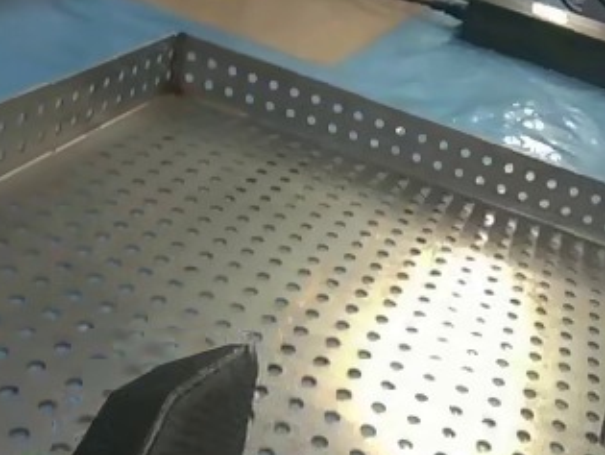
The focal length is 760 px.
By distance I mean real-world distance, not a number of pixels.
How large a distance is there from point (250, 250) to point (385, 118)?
0.556ft

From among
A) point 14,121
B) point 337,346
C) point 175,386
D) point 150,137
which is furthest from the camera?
point 150,137

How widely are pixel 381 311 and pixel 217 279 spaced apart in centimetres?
7.7

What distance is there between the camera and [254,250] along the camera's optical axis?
38.3 centimetres

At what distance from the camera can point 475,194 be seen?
0.497 metres

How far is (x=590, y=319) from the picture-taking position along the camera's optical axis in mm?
383

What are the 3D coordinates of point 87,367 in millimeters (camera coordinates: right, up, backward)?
(-78, -52, -286)

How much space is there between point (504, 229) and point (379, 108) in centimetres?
11.7

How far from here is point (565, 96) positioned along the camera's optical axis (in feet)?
2.510

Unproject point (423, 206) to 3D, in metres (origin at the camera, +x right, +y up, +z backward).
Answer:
(0.077, 0.013, -0.470)

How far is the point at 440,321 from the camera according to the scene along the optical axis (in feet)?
1.172

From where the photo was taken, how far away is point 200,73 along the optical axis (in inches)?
21.20

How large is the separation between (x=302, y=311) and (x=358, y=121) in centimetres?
20.5

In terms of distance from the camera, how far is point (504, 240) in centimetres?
44.9

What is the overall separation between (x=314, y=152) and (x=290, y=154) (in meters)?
0.019

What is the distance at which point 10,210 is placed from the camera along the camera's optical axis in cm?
37.0

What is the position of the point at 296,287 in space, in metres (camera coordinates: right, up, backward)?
(-0.002, -0.029, -0.362)

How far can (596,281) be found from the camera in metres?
0.427

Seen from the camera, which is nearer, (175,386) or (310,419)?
(175,386)

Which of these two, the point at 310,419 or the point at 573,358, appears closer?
the point at 310,419

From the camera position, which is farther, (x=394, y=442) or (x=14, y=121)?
(x=14, y=121)

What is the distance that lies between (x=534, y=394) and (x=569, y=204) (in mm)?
201

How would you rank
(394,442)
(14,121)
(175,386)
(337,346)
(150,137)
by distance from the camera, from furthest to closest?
1. (150,137)
2. (14,121)
3. (337,346)
4. (394,442)
5. (175,386)
